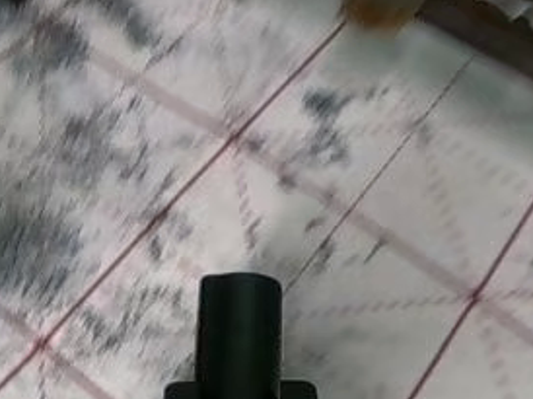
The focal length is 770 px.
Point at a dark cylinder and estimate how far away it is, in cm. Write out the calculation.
Location: (240, 304)
Endpoints: (196, 372), (278, 374)
Span in pixels = sqrt((278 - 196)^2 + (374 - 372)^2) = 82 px
True span ≈ 1.7 cm
Distance = focal length * true span / span in pixels = 770 * 1.7 / 82 = 16.0 cm
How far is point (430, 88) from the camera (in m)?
0.298
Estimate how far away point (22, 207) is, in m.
0.266
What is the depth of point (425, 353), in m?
0.238
